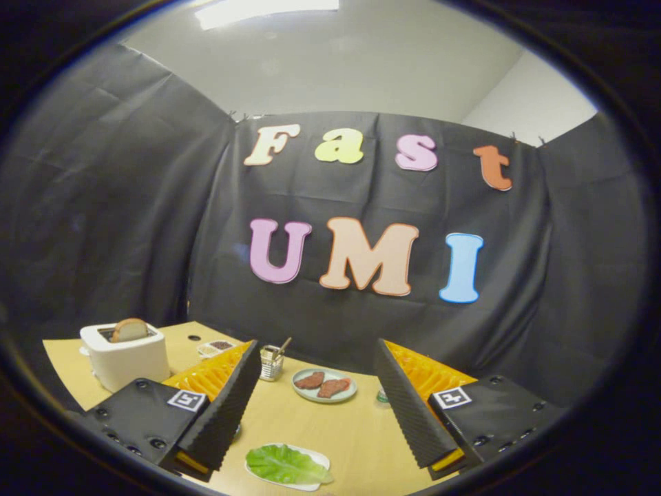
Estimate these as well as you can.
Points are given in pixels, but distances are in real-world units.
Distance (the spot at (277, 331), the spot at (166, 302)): 59.0 cm
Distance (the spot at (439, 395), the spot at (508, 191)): 100.2 cm
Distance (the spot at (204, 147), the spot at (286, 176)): 56.5 cm
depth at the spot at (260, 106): 180.6 cm
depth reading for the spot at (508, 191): 69.3 cm
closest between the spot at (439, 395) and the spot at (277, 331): the spot at (439, 395)
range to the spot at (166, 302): 86.1 cm
